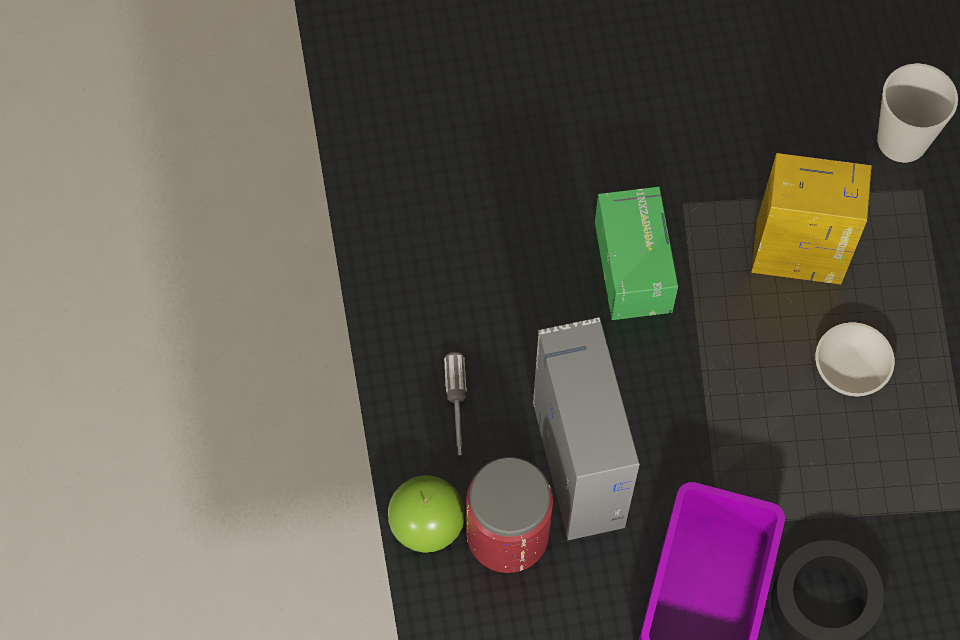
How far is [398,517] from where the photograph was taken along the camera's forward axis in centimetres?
216.9

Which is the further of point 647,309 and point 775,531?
point 647,309

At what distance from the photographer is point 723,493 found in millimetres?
2151

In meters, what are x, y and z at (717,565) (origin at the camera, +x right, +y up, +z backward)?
(0.248, -0.257, -2.211)

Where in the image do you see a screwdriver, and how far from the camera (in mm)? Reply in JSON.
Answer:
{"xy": [456, 389], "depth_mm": 2267}

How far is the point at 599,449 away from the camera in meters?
2.041

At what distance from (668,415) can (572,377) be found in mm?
242

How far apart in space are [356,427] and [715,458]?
111.1 cm

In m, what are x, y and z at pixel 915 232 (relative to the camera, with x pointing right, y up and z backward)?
(0.487, 0.098, -2.362)

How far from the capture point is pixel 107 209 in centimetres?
341.9

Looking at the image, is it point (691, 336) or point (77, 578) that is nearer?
point (691, 336)

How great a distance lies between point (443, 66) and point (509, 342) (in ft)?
1.153

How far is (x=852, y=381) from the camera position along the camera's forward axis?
90.12 inches

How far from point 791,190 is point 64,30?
68.07 inches

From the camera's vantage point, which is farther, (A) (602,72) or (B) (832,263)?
(A) (602,72)

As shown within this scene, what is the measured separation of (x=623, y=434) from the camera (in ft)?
6.714

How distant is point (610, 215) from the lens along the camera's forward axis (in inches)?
90.10

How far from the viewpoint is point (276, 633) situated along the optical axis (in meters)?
3.152

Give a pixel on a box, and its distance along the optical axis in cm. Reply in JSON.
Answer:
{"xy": [584, 428], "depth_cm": 204.9}
